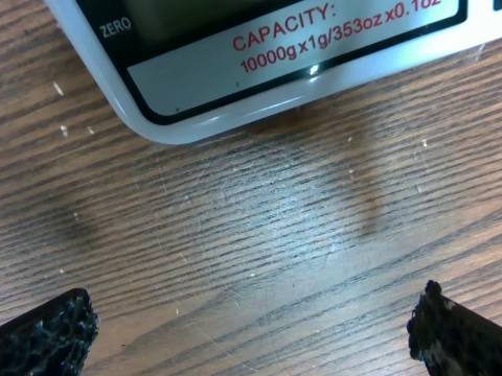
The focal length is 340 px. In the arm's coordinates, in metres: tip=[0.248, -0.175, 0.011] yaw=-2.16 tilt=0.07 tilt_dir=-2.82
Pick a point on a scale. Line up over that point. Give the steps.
Scale: pixel (202, 64)
Where the gripper would land: (254, 258)
Gap right in the image ≈ -0.011 m
Gap up in the image ≈ 0.065 m
Image right, in the arm's axes = (cos(yaw), sin(yaw)) = (cos(-2.16), sin(-2.16)) = (-0.556, -0.831)
Image up, in the arm's axes = (-sin(yaw), cos(yaw)) = (0.831, -0.556)
Move = gap right · image right + gap up · image up = -0.011 · (-0.556, -0.831) + 0.065 · (0.831, -0.556) = (0.060, -0.027) m
Target = tip + move = (0.248, -0.175) + (0.060, -0.027) = (0.308, -0.202) m
Distance to move = √(0.060² + (-0.027)²) = 0.066 m
Lined up to begin with (within 0.02 m)? 0.066 ≥ 0.02, so no
